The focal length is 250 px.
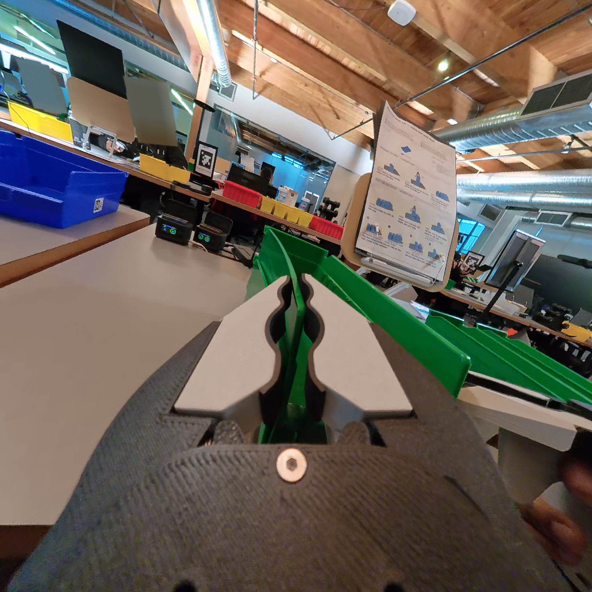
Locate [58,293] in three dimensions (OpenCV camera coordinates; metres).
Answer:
(-0.284, -0.003, 0.297)

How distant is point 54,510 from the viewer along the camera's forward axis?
0.454 ft

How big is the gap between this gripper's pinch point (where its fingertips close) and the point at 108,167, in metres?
0.741

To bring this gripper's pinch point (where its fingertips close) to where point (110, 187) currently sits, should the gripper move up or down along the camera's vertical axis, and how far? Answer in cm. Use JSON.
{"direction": "up", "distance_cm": 23.5}

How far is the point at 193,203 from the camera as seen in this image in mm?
2095

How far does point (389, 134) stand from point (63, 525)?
0.837 metres

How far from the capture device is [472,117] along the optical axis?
425.1 cm

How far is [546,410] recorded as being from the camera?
0.144 m

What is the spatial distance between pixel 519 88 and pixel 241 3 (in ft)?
14.363

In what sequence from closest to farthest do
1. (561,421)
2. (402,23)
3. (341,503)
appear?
(341,503)
(561,421)
(402,23)

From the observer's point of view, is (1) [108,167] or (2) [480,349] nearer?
(2) [480,349]

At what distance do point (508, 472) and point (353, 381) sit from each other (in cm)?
15.3

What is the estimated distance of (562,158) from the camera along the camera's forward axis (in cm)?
468.2

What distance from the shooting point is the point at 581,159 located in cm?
456.6

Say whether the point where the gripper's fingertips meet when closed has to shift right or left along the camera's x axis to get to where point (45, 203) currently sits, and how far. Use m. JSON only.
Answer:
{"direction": "left", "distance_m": 0.408}

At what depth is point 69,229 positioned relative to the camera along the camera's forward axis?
447mm

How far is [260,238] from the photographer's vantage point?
353.8cm

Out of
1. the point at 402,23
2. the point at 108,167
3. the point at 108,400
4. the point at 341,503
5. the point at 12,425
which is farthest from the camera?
the point at 402,23

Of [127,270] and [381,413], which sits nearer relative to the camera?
[381,413]

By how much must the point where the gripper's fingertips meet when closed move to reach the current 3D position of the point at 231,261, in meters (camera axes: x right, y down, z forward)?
(-0.170, -0.077, 0.501)

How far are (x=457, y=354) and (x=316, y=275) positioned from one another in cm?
23.7

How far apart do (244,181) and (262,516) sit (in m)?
2.889

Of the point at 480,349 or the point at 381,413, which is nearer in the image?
the point at 381,413

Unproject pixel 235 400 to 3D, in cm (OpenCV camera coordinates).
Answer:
(-1.6, 2.8, 6.6)

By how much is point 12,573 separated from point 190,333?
0.215 meters

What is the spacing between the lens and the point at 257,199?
1809mm

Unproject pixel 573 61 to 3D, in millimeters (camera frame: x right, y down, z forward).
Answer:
(3203, -2705, 2865)
